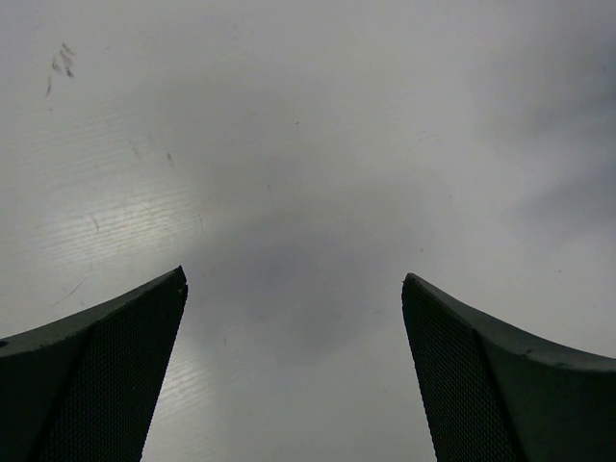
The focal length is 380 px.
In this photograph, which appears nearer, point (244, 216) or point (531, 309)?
point (244, 216)

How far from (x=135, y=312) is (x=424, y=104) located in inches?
13.87

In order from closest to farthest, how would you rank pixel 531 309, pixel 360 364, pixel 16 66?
pixel 16 66 → pixel 360 364 → pixel 531 309

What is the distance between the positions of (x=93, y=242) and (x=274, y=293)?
0.497 ft

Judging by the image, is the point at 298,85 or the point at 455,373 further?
the point at 298,85

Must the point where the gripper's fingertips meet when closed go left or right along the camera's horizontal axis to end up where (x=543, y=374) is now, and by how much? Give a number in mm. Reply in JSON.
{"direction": "right", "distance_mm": 44}

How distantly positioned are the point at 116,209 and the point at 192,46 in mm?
149

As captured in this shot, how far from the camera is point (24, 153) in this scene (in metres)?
0.280

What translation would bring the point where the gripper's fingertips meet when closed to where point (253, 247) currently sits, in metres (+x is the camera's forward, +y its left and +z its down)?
(0.179, 0.040, -0.005)

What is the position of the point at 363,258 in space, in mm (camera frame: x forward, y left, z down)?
(357, -54, 24)

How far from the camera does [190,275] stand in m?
0.313

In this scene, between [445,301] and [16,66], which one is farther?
[16,66]

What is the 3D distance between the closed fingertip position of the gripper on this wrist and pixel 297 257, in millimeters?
190

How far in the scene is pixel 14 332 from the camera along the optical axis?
277mm

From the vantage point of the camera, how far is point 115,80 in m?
0.298

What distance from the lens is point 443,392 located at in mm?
103

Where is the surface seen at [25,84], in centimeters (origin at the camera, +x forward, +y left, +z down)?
(28.0, 21.2, -11.2)

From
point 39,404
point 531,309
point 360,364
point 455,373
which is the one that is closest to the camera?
point 39,404

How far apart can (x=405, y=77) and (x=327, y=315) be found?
244 mm

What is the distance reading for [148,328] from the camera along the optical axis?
0.379 feet

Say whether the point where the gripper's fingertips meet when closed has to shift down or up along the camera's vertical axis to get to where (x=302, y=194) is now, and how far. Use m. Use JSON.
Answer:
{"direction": "up", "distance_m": 0.052}

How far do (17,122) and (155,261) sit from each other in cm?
14.3

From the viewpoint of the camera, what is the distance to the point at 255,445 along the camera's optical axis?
0.328 meters

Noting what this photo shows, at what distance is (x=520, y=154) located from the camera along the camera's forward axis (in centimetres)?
41.0

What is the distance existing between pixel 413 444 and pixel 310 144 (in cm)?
31.0

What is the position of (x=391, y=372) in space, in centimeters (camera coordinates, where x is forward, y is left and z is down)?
(36.6, -8.2, 13.5)

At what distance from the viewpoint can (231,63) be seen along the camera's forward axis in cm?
32.3
